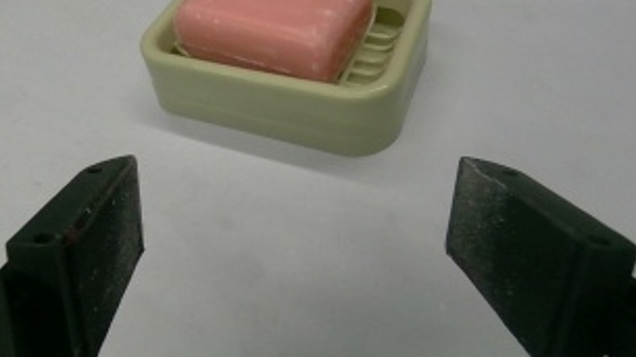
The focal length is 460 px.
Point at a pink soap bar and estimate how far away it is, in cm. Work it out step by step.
Location: (272, 15)
Edges: (183, 0), (362, 33)
Size in pixels = √((362 − 183)² + (33 − 0)²) = 182 px
Physical size ≈ 8.0 cm
Distance = focal length × physical size ÷ size in pixels = 460 × 8.0 ÷ 182 = 20.2 cm
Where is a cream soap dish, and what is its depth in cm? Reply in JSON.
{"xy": [307, 113], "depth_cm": 18.3}
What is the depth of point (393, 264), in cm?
16.2
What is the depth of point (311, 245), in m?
0.17
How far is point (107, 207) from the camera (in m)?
0.08
